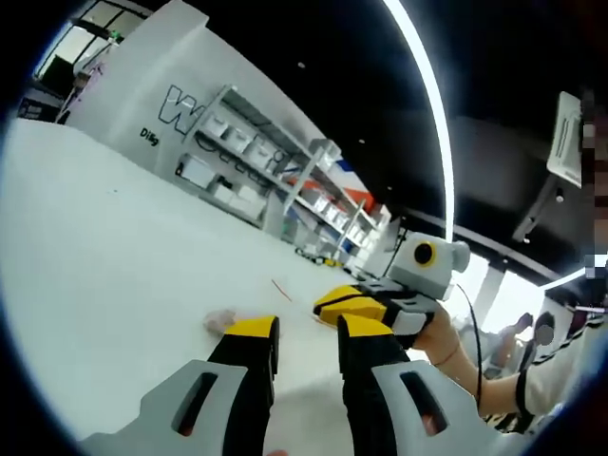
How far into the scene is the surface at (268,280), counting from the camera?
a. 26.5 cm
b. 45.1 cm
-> b
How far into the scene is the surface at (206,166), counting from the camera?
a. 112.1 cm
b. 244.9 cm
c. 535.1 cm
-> b
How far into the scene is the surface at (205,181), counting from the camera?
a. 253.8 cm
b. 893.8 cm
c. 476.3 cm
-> a
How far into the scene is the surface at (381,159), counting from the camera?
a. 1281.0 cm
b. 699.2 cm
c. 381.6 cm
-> c
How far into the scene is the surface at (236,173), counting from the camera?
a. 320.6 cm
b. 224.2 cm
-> a
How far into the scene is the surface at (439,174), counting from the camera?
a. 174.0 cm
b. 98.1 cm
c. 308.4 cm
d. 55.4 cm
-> c
